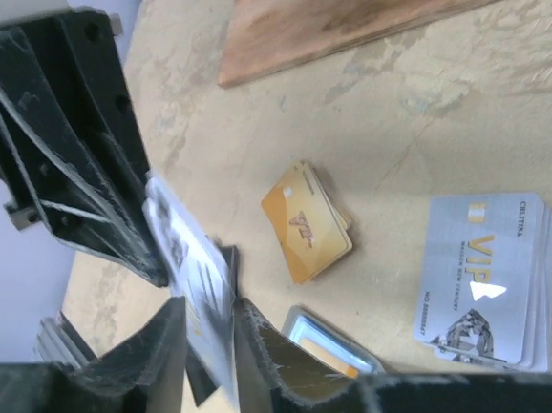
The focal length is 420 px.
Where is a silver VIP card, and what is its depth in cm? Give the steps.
Position in the image: (477, 317)
Endpoints: (472, 359), (490, 195)
Apparent size = sqrt((490 - 472)^2 + (359 - 195)^2) = 165 px
Real size: about 8.8 cm
Depth = focal length * real size / apparent size = 420 * 8.8 / 165 = 22.4 cm
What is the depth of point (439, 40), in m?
0.280
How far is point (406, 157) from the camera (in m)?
0.282
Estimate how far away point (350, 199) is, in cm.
31.2
